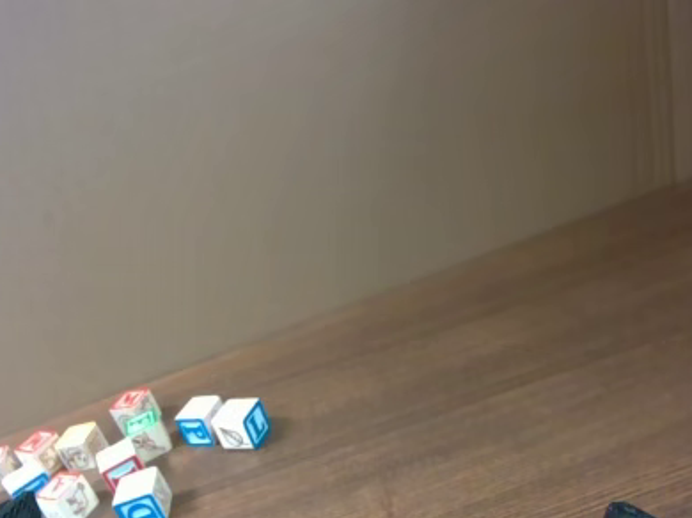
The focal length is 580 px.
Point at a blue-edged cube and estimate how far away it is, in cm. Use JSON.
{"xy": [141, 502], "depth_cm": 40.2}
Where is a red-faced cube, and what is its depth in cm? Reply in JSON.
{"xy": [117, 460], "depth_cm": 45.1}
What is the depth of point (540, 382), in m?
0.42
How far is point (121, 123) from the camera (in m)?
0.54
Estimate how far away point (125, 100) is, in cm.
53.7
